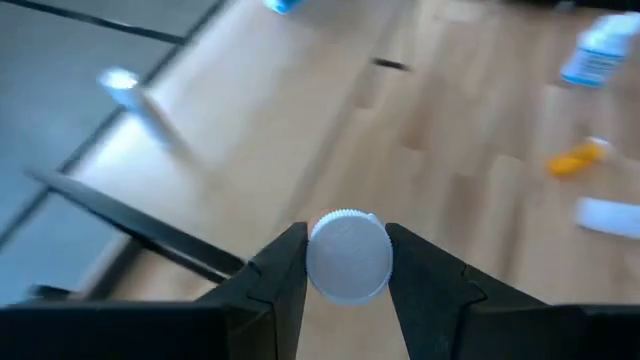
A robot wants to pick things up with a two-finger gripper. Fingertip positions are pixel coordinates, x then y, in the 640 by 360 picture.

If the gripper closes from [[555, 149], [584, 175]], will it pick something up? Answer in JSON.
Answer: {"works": true}

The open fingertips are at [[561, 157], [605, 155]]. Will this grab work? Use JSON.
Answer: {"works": false, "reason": "finger_hits_object"}

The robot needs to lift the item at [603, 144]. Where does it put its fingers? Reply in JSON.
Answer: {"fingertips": [[566, 142], [601, 171]]}

